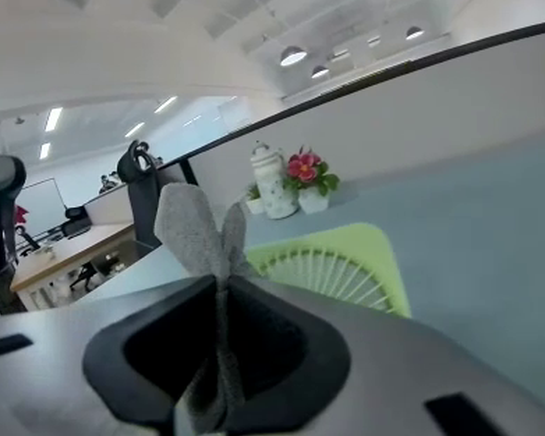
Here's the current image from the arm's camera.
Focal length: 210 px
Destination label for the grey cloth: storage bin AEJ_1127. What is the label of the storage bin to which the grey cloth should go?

AEJ_1127

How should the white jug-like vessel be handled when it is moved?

Gently, while keeping it upright.

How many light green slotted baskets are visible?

One.

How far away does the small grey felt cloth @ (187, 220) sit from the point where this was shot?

Around 0.11 m.

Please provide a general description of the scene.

A gripper holds a piece of grey cloth above a pale work surface. Beyond it are a slotted basket, a white jug-like vessel and potted plants beside a low partition. An office-like room with desks and ceiling lights is visible in the background.

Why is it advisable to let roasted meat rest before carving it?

Resting allows the juices to redistribute, so that the meat remains moist when it is cut.

